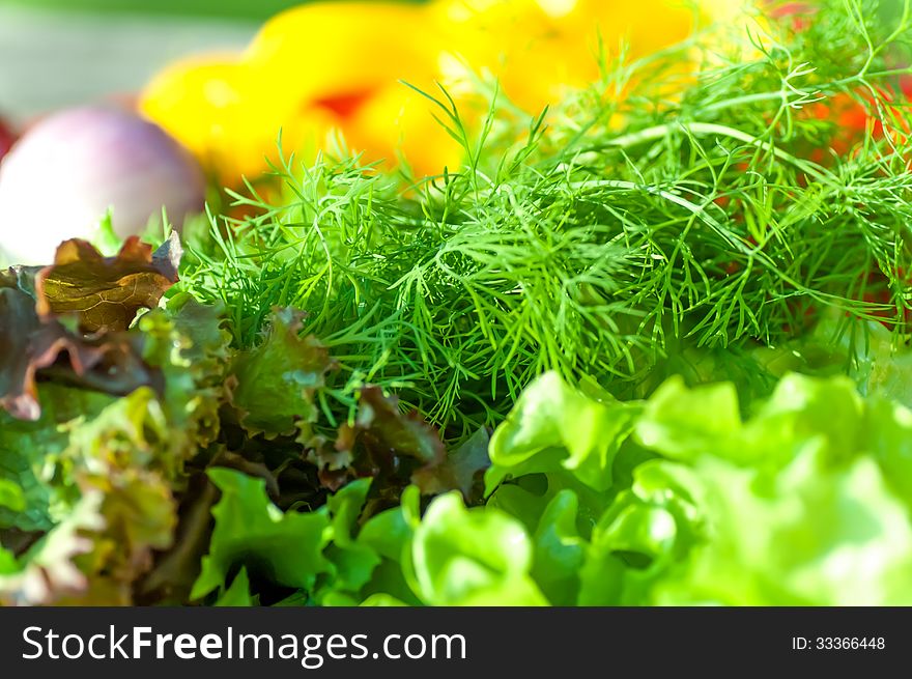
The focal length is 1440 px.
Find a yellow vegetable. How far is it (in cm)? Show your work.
Location: (226, 116)
Edges: (147, 85), (313, 145)
Size in the image = √((313 − 147)² + (145 − 85)²) = 177 px
Actual size ≈ 7.5 cm
Distance = focal length × actual size ÷ size in the image = 1440 × 7.5 ÷ 177 = 61.0 cm
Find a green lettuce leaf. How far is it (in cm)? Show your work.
Location: (260, 537)
Edges: (216, 521), (330, 563)
Size in the image = √((330 − 216)² + (563 − 521)²) = 121 px
Actual size ≈ 2.9 cm
Distance = focal length × actual size ÷ size in the image = 1440 × 2.9 ÷ 121 = 34.5 cm
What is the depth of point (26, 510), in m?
0.341
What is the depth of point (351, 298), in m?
0.386
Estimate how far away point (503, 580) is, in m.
0.322
